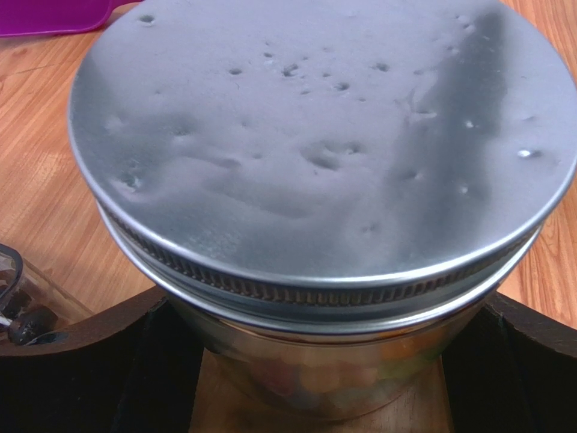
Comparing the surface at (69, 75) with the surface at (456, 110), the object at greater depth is the surface at (69, 75).
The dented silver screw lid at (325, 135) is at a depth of 59 mm.
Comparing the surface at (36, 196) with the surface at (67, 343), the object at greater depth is the surface at (36, 196).
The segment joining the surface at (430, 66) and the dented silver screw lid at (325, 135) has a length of 24 mm.
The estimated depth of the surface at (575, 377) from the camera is 60 mm.
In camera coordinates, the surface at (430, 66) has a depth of 66 mm.
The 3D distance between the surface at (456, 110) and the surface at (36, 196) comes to 200 mm.
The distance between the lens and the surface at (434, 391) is 127 mm.
